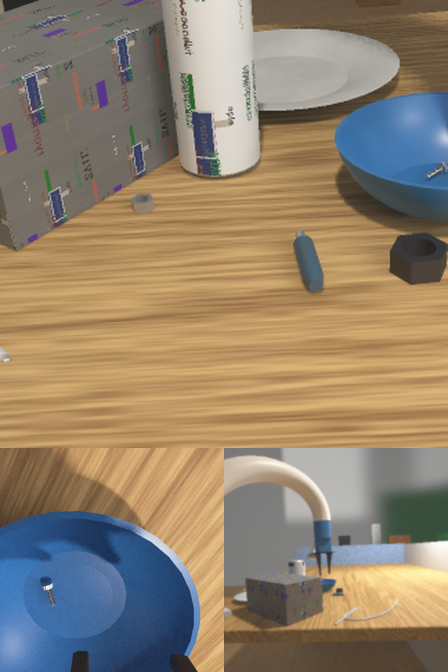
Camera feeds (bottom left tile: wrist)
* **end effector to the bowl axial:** 5.6 cm
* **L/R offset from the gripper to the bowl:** left: 1.3 cm
